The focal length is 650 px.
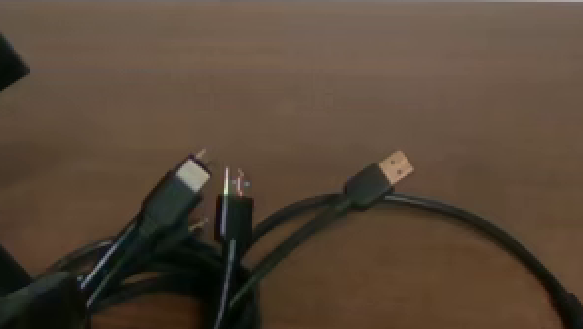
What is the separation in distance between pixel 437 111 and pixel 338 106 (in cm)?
7.2

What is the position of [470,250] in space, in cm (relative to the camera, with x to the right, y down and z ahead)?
(9.4, 4.5, 33.3)

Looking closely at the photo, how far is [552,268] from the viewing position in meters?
0.314

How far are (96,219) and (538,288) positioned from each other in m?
0.250

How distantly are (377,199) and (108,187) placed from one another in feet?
0.552

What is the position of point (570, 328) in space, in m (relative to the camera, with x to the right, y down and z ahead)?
(0.126, 0.075, 0.285)

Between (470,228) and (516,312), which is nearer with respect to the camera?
(516,312)

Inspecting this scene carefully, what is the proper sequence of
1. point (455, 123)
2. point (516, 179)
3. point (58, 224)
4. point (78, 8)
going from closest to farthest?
1. point (516, 179)
2. point (58, 224)
3. point (455, 123)
4. point (78, 8)

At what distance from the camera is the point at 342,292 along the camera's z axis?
1.067ft

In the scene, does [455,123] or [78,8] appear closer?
[455,123]

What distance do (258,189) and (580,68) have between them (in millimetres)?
262

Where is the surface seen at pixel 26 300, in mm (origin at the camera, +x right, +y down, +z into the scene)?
(-33, 17, 91)

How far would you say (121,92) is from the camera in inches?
20.56

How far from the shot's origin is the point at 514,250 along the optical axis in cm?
32.5

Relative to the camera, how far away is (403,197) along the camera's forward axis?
1.220ft

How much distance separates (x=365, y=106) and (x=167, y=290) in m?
0.192

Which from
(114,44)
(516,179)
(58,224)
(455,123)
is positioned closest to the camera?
(516,179)

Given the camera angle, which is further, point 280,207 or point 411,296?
point 280,207

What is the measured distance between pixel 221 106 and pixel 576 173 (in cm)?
25.5

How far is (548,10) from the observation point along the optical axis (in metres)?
0.551

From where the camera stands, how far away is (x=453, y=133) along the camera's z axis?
41.9 centimetres

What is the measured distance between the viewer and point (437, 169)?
0.392 metres

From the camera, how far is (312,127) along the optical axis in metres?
0.448
